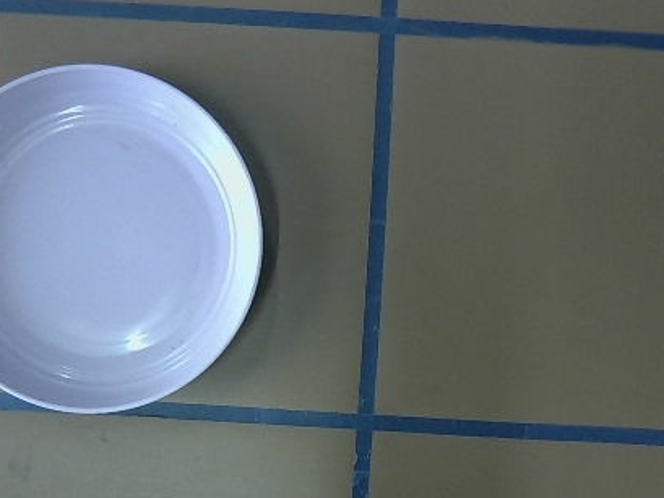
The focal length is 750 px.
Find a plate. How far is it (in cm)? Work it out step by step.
Location: (91, 237)
Edges: (89, 65), (89, 412)
Span in pixels = 412 − 65 = 347 px
True span ≈ 19.7 cm
Depth = focal length × true span ÷ span in pixels = 750 × 19.7 ÷ 347 = 42.6 cm
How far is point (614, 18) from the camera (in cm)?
44.6
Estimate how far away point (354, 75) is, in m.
0.447
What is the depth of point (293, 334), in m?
0.453
